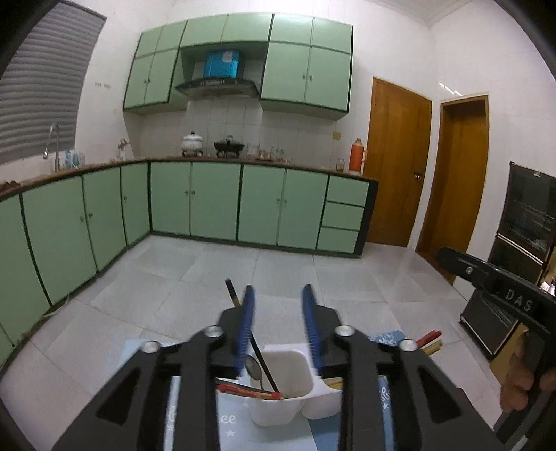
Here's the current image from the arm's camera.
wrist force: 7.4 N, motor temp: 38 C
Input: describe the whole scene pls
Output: This is a kitchen with green cabinets along the walls, a dark countertop and a pale tiled floor. In the foreground a white holder with long thin items in it sits on a light blue surface, with black gripper parts around it. Wooden doors stand towards the right at the back.
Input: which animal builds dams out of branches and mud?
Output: the beaver
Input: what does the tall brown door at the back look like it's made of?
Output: It looks like it's made of wood.
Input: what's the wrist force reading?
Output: The wrist force reads 7.4 N.
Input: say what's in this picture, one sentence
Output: A kitchen with green cabinets, with black gripper parts in the foreground near a white holder with long thin items in it.
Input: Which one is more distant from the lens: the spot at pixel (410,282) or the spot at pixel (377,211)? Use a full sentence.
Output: As for the spot at pixel (410,282) and the spot at pixel (377,211), the farther away is the spot at pixel (377,211).
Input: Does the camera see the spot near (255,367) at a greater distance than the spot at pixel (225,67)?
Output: No.
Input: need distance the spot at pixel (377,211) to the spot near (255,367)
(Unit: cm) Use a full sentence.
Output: The straight-line distance between the spot at pixel (377,211) and the spot near (255,367) is 251 centimeters.
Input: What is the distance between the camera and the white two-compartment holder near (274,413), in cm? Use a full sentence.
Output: The photo places the white two-compartment holder near (274,413) at a depth of 19 centimeters.
